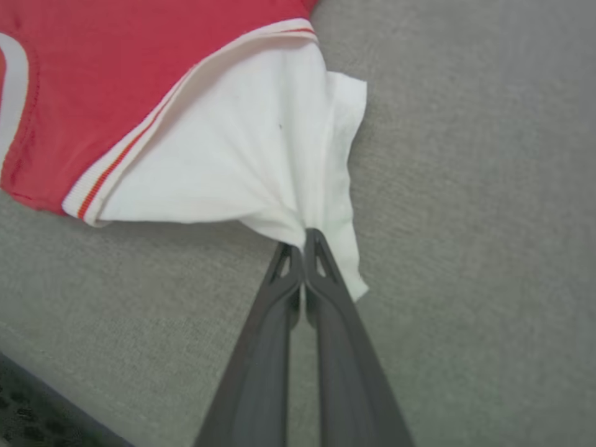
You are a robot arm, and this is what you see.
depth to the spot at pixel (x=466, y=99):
0.18 m
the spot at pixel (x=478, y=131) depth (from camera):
0.17 m
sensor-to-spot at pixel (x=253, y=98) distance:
0.17 m
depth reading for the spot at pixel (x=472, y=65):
0.19 m
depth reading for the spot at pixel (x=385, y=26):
0.20 m
